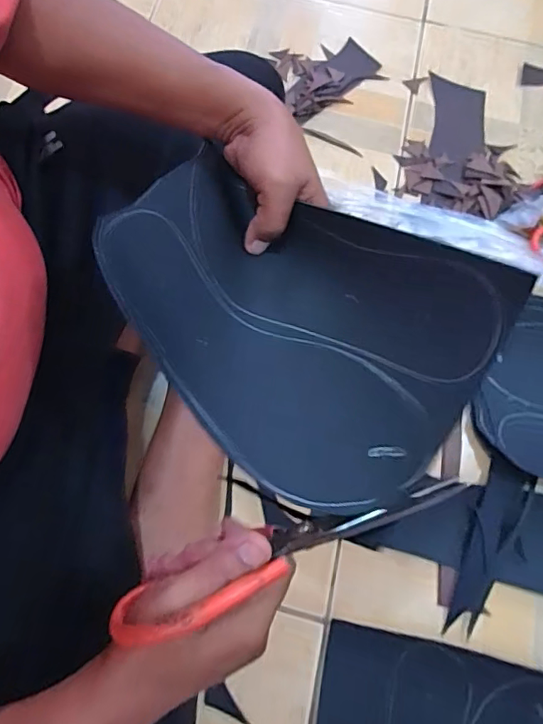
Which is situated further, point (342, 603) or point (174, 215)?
point (342, 603)

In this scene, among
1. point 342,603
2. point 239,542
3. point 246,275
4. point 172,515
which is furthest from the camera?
point 342,603

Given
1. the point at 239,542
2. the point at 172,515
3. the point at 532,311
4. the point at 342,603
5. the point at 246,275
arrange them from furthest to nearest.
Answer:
the point at 532,311
the point at 342,603
the point at 172,515
the point at 246,275
the point at 239,542

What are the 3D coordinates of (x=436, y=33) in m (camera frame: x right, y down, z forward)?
(0.243, -0.488, 0.709)

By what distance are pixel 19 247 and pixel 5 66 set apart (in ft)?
0.447

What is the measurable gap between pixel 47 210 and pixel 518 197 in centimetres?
56.0

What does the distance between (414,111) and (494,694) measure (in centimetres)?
65.5

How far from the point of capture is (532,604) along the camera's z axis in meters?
0.604

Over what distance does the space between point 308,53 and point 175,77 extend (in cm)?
43.4

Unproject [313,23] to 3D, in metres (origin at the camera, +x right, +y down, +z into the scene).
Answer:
(0.062, -0.499, 0.683)

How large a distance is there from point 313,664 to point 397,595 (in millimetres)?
105

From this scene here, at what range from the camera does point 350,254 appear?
13.54 inches

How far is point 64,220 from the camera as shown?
46.8 centimetres

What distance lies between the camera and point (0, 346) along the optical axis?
340 millimetres

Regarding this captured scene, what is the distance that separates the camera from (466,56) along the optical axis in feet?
2.331

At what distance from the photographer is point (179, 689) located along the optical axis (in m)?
0.321

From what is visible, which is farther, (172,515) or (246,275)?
(172,515)

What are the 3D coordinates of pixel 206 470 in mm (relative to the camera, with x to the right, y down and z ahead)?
(-68, 100, 543)

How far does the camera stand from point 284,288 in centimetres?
36.3

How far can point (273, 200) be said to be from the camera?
1.115ft

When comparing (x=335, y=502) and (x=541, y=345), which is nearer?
(x=335, y=502)

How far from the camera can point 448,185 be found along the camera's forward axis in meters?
0.667

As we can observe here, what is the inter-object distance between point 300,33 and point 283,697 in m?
0.789
